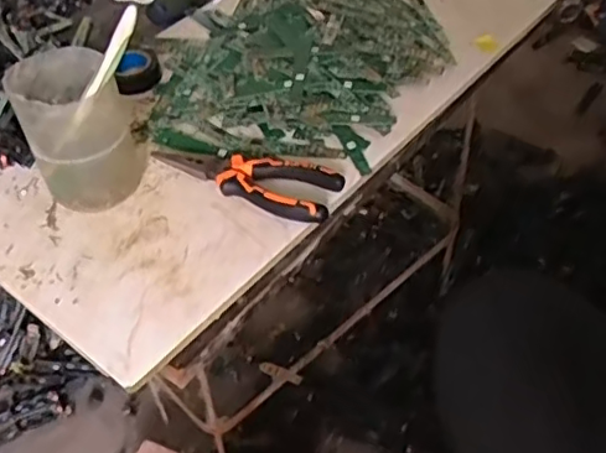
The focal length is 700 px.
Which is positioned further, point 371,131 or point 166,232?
point 371,131

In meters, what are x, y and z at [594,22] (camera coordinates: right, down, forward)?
(0.507, -0.355, 1.239)

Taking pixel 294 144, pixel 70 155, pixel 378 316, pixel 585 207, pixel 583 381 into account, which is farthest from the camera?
pixel 378 316

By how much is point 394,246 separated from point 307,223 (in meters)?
0.542

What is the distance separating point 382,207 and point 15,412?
0.584m

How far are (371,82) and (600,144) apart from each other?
641mm

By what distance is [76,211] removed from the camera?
53.2 cm

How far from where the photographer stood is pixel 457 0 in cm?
73.1

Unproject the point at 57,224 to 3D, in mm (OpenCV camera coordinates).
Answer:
(-188, -1, 533)

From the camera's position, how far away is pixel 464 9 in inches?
28.44

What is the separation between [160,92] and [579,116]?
73.7 cm

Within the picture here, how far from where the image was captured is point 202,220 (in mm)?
533

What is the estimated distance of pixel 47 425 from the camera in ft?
2.892

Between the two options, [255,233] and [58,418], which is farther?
[58,418]

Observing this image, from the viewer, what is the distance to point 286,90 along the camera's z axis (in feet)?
1.991

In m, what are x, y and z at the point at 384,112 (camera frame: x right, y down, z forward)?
(0.070, -0.098, 0.600)

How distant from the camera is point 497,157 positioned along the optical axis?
3.815 ft

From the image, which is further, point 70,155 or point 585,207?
point 585,207

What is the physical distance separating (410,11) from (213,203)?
1.011 feet

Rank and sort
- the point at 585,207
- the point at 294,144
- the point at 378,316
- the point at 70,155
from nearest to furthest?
the point at 70,155
the point at 294,144
the point at 585,207
the point at 378,316

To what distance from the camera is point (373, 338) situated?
0.970 metres

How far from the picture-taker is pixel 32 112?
47.0 centimetres

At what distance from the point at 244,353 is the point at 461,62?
499mm
